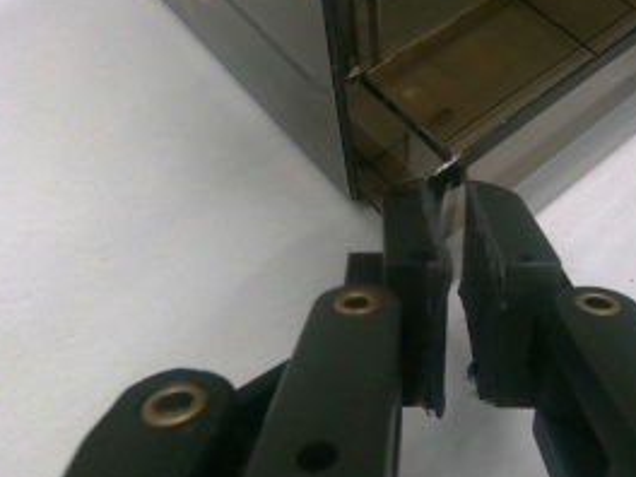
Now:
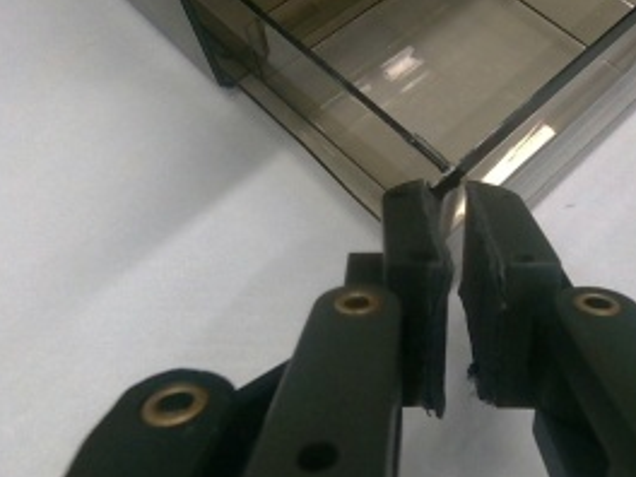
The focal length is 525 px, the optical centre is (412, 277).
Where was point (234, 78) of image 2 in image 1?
[368, 192]
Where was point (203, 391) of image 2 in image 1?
on the gripper
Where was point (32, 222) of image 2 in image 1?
[143, 349]
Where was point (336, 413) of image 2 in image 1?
on the gripper
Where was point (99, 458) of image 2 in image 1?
on the gripper
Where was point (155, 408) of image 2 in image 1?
on the gripper
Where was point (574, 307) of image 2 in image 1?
on the gripper
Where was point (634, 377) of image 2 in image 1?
on the gripper
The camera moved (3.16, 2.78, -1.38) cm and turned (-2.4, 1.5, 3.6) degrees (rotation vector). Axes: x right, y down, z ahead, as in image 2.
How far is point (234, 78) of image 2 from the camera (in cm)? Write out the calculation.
Same point in image 1: (368, 192)
Lens distortion: small
Corrected for the turn = (368, 192) rotated by (2.4, -1.5, -3.6) degrees = (348, 172)
Shift in x = 348 - 234 = 114 px
Pixels from centre = 348 - 412 = -64 px
Depth = (focal length · move right - pixels from centre · move ahead) / shift = (525 · 3.16 - (-64) · (-1.38)) / 114 = (1659 - 88.32) / 114 = 1570.68 / 114 = 13.8 cm
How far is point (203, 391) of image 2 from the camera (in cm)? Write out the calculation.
Same point in image 1: it moves with the camera, so can't triangulate
Depth by eye ≈ 6.1 cm
